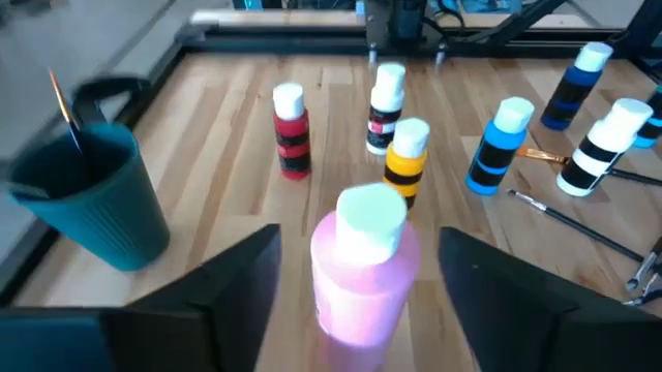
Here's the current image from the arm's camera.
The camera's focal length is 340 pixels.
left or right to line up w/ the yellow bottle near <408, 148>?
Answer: Right.
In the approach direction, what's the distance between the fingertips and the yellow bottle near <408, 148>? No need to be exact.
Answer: Approx. 16 cm.
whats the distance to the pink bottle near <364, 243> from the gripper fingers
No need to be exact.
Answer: Approx. 1 cm.
